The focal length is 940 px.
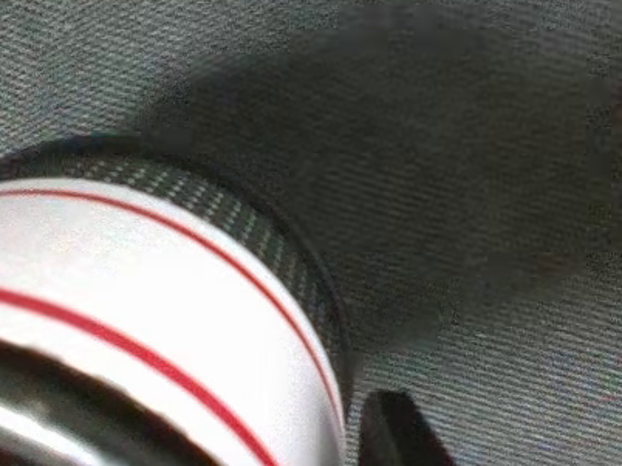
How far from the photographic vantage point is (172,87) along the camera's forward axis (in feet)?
0.687

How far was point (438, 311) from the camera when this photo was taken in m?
0.226

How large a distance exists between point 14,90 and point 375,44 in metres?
0.081

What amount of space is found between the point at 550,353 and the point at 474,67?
7.4 centimetres

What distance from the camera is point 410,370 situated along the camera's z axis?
23.2 cm

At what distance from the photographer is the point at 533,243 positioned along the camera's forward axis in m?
0.220

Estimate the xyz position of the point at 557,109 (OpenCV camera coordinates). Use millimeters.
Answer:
(55, -27, 211)

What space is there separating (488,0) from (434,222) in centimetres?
5.1

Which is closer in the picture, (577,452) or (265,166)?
(265,166)

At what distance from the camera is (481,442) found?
0.239 meters

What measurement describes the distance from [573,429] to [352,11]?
117 mm

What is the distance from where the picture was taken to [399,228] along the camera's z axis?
0.220 metres

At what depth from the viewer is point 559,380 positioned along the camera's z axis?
0.234 m

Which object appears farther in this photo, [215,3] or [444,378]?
[444,378]

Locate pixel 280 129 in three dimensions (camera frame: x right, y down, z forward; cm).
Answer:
(-0.7, -2.4, 21.3)

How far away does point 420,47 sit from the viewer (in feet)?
0.677

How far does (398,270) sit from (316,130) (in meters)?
0.039

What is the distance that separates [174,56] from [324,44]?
0.109 ft

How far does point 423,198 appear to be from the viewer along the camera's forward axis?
0.712ft

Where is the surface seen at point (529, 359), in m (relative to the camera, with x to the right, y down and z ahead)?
(0.053, 0.031, 0.232)

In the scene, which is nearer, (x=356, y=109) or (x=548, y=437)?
(x=356, y=109)
